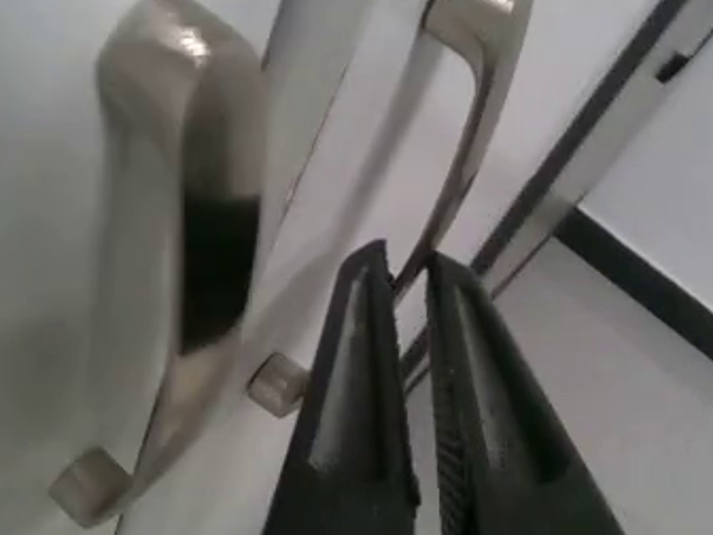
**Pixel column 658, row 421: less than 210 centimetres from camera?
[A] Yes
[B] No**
A

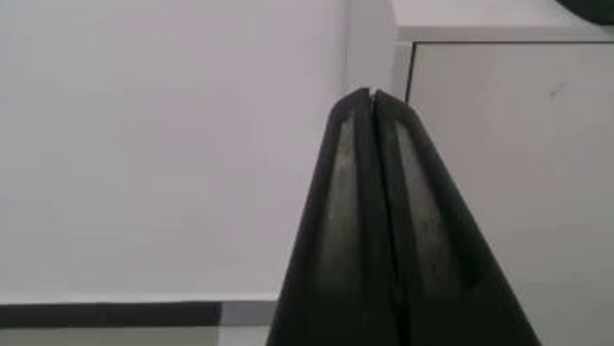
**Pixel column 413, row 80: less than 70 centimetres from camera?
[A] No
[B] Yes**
B

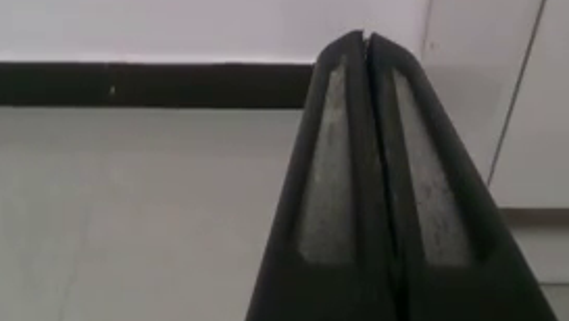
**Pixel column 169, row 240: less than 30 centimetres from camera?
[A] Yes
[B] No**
B

